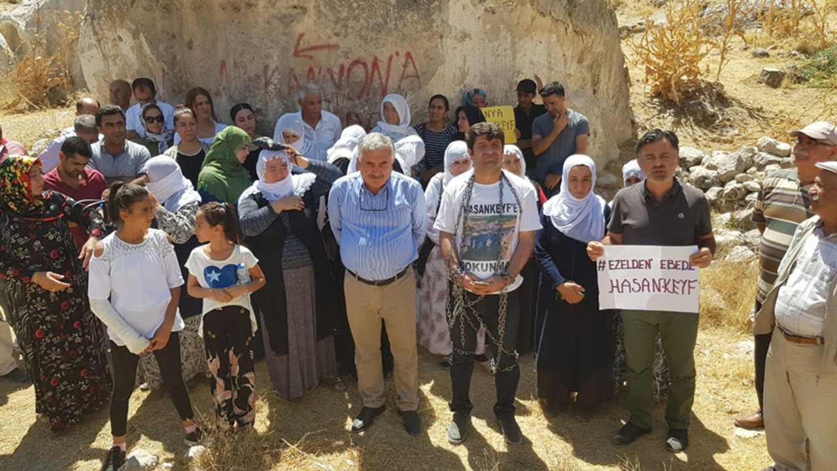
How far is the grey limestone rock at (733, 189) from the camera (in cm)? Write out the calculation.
Edges: (722, 192), (747, 192)
Actual span ≈ 28.6 cm
Span in pixels = 747 - 722 = 25 px
Focal length ≈ 610 px
Distance from the camera = focal length * actual span / span in pixels = 610 * 28.6 / 25 = 697.8 cm
